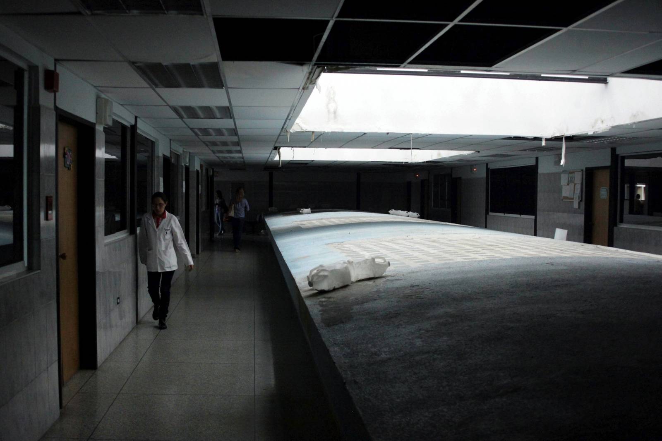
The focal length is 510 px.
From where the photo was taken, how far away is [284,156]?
13133mm

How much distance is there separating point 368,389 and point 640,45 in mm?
3068

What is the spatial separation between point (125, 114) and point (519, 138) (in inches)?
244

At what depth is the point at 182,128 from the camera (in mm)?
7137

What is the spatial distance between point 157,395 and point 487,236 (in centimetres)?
391

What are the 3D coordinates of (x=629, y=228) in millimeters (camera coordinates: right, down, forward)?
(5356, 138, 9227)

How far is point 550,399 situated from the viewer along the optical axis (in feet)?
4.46

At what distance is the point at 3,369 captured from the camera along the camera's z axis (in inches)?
101

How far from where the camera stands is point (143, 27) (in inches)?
110

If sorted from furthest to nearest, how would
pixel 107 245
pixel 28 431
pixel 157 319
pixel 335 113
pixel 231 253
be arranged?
pixel 231 253
pixel 335 113
pixel 157 319
pixel 107 245
pixel 28 431

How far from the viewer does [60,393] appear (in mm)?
3365

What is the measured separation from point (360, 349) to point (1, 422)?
6.24 feet

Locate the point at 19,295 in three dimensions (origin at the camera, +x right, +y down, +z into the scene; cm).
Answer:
(-166, 40, 274)

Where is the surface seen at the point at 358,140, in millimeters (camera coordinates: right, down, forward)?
(505, -1470, 9430)

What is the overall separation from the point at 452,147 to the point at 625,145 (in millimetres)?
3122

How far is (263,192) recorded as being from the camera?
20188 millimetres

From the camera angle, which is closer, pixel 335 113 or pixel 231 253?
pixel 335 113

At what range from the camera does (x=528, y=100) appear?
309 inches

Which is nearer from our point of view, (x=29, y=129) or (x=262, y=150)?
(x=29, y=129)

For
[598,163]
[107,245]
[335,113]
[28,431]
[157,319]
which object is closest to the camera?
[28,431]

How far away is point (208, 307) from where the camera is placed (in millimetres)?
6461

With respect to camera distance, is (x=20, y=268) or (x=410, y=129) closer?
(x=20, y=268)

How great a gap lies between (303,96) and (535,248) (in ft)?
8.27
